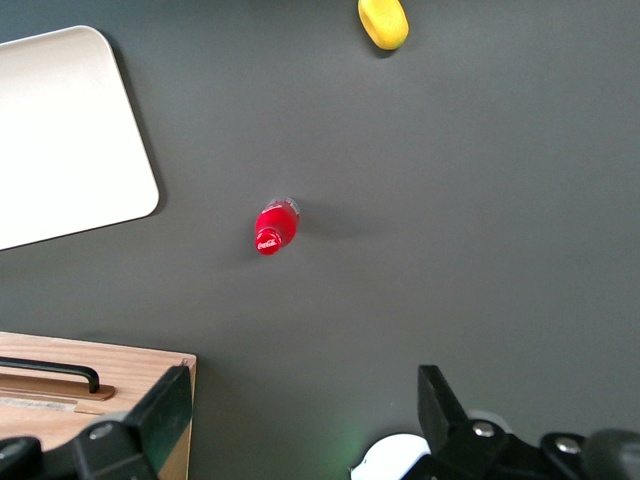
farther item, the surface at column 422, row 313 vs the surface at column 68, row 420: surface at column 422, row 313
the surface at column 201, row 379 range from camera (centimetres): 65.0
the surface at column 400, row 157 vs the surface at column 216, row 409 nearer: surface at column 400, row 157
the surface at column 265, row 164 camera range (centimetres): 57.0
